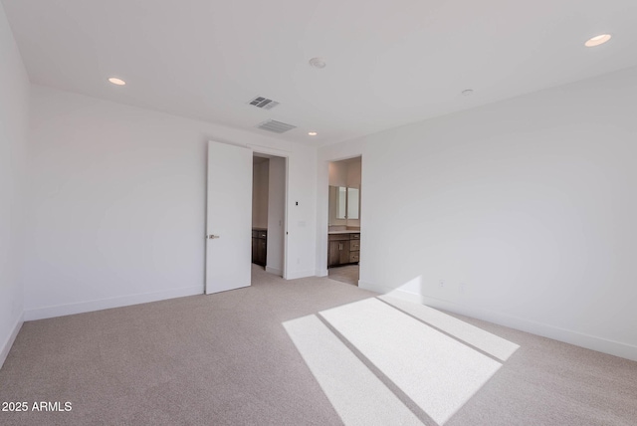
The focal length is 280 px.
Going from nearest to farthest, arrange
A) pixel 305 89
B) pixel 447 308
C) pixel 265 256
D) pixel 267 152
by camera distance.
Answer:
pixel 305 89, pixel 447 308, pixel 267 152, pixel 265 256

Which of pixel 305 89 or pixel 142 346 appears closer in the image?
pixel 142 346

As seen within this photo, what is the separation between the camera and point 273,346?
2.64 meters

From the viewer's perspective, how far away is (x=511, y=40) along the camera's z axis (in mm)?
2209

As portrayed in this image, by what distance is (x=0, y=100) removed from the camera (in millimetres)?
2012

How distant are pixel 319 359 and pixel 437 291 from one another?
2.19 metres

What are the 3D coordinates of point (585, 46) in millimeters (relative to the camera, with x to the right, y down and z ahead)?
(2177, -1358, 2275)

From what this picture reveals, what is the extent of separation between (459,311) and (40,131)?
18.0 feet

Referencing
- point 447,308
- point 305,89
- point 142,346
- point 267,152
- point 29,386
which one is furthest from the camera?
point 267,152

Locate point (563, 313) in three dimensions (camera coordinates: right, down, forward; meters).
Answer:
(2.52, 1.03, 2.87)

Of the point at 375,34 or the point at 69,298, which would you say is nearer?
the point at 375,34

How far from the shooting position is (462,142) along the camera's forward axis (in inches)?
144

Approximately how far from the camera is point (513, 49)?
7.64 ft

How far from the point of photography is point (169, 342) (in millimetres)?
2689

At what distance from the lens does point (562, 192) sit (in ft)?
9.50

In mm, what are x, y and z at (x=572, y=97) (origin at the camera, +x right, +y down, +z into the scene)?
(2600, -1185, 2855)

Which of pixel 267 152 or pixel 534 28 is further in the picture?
pixel 267 152

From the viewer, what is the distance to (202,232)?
442 cm

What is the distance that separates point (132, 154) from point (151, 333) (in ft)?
7.69

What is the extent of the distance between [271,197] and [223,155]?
183 cm

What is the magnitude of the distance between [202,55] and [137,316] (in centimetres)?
300

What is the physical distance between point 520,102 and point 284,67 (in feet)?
8.77

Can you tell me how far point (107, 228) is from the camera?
3582mm
